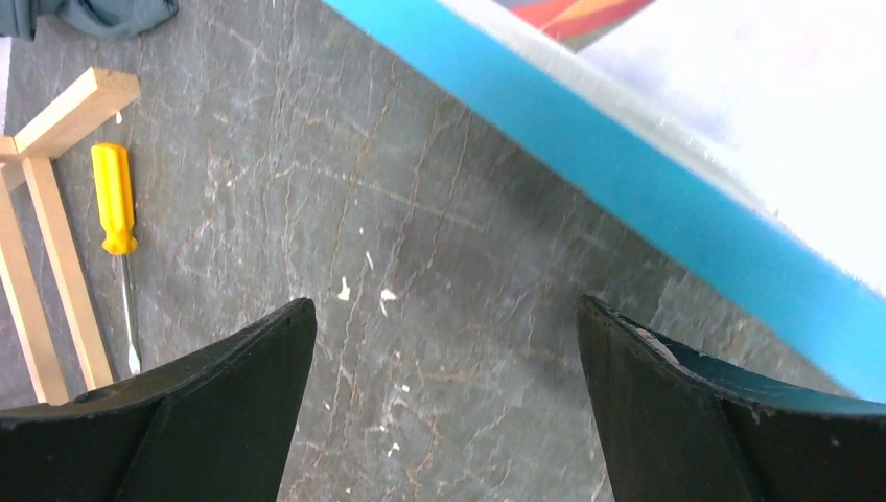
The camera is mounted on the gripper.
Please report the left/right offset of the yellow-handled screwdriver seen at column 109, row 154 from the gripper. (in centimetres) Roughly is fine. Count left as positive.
+20
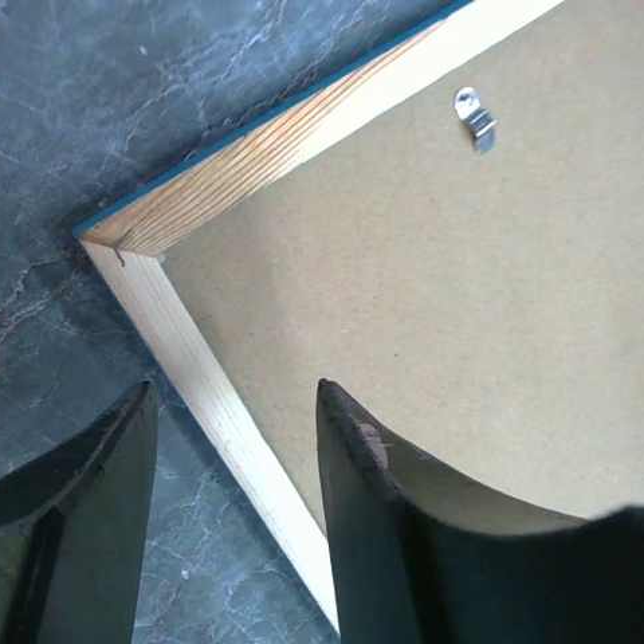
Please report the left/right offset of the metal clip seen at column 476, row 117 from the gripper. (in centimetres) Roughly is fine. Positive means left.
-8
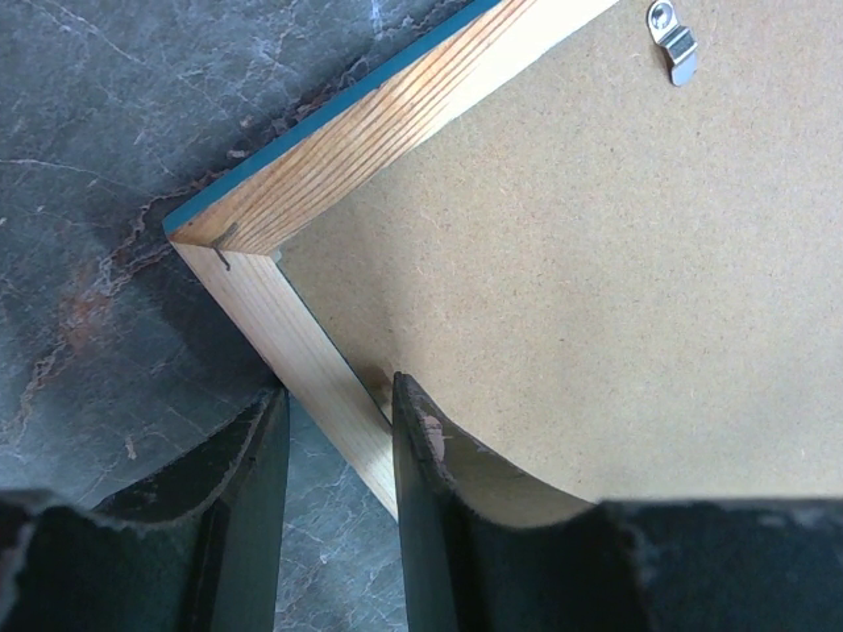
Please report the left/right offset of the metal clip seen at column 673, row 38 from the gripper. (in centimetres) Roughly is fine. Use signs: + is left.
-9
